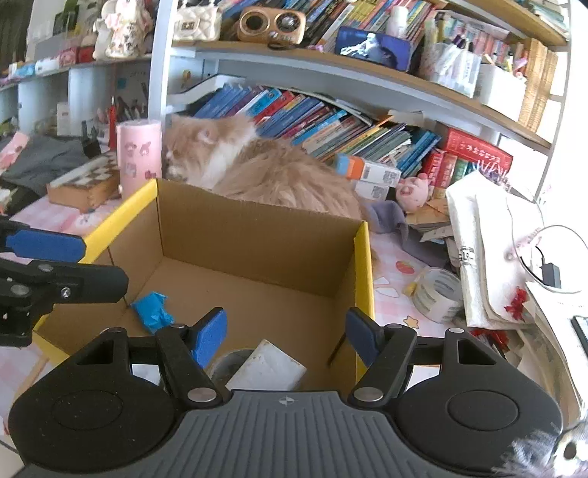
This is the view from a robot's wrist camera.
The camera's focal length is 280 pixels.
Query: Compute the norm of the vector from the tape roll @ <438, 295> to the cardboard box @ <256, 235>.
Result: 26.0 cm
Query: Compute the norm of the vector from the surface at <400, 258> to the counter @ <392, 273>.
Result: 6.0 cm
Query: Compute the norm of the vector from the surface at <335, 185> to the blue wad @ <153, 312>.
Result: 29.9 cm
